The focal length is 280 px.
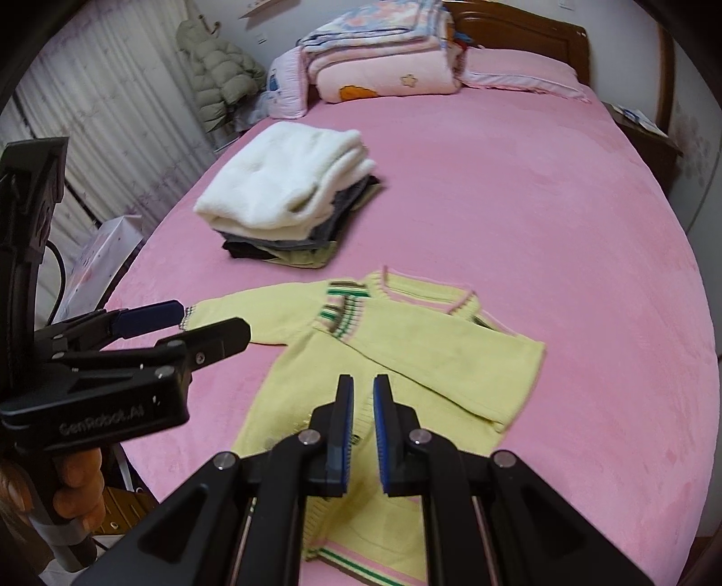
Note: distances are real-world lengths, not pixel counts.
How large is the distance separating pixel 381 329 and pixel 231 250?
14.78 inches

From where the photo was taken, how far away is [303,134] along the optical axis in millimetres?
490

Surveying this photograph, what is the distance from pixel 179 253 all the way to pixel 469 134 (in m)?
0.85

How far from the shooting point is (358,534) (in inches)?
8.71

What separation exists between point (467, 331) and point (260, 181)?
410 mm

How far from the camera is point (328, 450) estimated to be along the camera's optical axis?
6.5 centimetres

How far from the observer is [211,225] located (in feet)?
1.49

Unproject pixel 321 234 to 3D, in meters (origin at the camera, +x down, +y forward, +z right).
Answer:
(-0.123, 0.433, -0.067)

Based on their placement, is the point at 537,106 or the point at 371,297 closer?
the point at 371,297

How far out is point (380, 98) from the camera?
2.918ft

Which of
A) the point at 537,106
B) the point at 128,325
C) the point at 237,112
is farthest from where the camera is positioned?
the point at 237,112

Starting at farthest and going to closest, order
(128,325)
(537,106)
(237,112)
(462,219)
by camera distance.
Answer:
(237,112) → (537,106) → (462,219) → (128,325)

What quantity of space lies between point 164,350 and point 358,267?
1.179ft

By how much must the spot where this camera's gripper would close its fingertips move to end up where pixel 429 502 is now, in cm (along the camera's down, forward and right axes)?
(0.5, -8.1, 1.3)

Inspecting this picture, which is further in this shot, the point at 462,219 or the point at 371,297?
the point at 462,219

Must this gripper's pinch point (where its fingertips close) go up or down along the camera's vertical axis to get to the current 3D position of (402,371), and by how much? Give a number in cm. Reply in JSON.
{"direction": "down", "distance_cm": 3.5}

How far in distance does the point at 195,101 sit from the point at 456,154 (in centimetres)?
171.2

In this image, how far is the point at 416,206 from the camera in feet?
1.54

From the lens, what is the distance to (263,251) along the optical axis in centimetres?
49.4

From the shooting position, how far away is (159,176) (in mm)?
1314

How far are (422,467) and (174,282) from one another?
0.70 metres

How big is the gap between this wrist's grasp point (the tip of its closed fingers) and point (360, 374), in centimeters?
20.2

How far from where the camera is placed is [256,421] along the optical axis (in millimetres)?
319

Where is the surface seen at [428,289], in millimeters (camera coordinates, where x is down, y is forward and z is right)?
(-28, 367, 89)

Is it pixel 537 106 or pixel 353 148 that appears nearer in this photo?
pixel 353 148

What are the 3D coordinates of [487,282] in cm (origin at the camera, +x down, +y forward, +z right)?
(-3.8, 35.3, 17.2)

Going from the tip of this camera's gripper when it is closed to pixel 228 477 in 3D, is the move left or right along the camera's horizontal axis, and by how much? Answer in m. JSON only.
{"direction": "left", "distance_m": 0.032}
